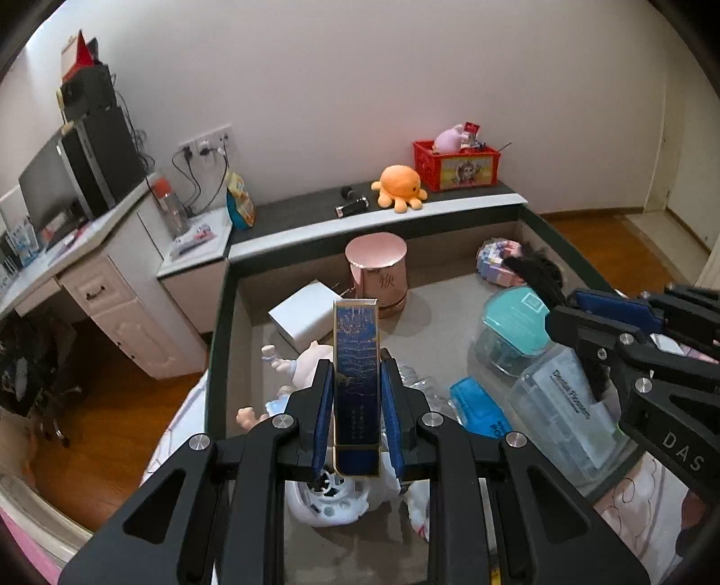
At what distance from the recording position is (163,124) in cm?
75.9

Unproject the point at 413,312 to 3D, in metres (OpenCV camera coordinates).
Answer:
(0.048, 0.013, 0.219)

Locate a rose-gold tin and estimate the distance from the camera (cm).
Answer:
(378, 275), 19.0 cm

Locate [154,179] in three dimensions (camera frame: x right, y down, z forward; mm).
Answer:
(-799, -469, 831)

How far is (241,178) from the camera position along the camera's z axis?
39.76 inches

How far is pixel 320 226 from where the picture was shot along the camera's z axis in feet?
3.002

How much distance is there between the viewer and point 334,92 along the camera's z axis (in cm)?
85.8

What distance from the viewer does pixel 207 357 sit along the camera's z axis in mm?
1087

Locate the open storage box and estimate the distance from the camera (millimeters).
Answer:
(223, 316), 175 millimeters

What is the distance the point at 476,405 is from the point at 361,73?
1.141m

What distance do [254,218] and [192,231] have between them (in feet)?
0.870

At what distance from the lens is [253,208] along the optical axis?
1.038 metres

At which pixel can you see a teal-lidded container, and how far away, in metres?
(513, 324), 0.156 metres

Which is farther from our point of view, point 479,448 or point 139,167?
point 139,167

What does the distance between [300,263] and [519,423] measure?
198 mm

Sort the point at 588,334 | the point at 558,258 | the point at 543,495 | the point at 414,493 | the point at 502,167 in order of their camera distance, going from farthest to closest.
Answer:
1. the point at 502,167
2. the point at 558,258
3. the point at 414,493
4. the point at 588,334
5. the point at 543,495

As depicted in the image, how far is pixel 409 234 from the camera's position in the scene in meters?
0.224

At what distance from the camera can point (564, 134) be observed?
106.0cm

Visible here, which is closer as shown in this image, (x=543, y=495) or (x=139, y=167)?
(x=543, y=495)

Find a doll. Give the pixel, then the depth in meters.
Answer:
(293, 365), 0.155 meters

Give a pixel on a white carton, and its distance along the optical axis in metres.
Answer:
(304,315), 0.200 metres

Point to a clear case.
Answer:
(567, 414)

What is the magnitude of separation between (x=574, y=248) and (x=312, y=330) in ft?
0.723
